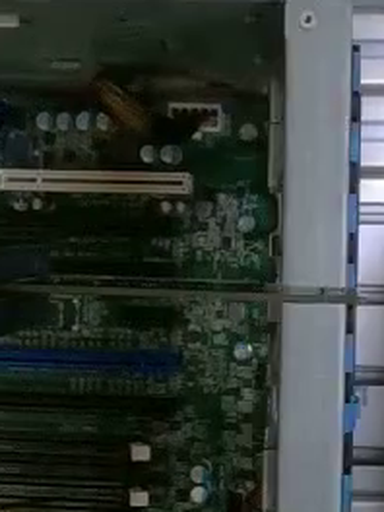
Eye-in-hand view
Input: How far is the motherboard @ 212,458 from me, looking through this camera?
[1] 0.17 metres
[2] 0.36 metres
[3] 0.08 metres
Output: [2] 0.36 metres
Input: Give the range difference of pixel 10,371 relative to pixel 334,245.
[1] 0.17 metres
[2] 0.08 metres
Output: [1] 0.17 metres
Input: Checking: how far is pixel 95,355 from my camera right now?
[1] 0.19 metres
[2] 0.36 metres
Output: [2] 0.36 metres
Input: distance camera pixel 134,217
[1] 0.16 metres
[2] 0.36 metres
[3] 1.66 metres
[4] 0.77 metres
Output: [2] 0.36 metres
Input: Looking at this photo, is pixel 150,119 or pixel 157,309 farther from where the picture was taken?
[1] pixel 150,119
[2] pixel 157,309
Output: [2] pixel 157,309
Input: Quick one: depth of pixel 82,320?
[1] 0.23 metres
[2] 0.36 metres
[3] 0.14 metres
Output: [2] 0.36 metres
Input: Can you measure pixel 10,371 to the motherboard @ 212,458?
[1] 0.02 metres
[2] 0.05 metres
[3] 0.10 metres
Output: [3] 0.10 metres
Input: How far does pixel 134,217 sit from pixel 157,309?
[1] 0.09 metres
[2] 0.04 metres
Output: [2] 0.04 metres
